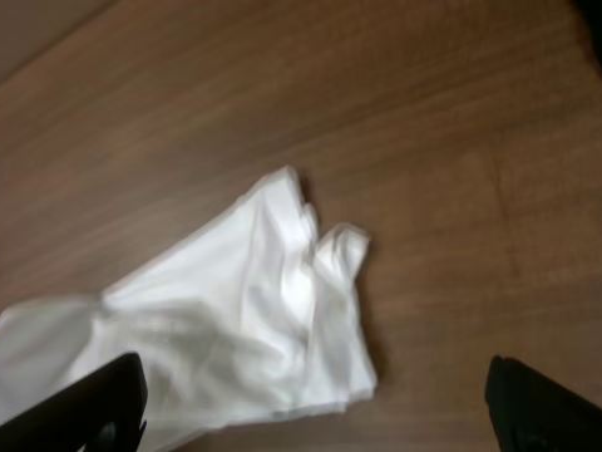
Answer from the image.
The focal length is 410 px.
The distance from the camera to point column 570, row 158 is 24.9 centimetres.
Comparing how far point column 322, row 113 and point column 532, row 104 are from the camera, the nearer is point column 532, row 104.
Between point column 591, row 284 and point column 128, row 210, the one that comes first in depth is point column 591, row 284.
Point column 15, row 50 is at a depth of 48.8 centimetres.
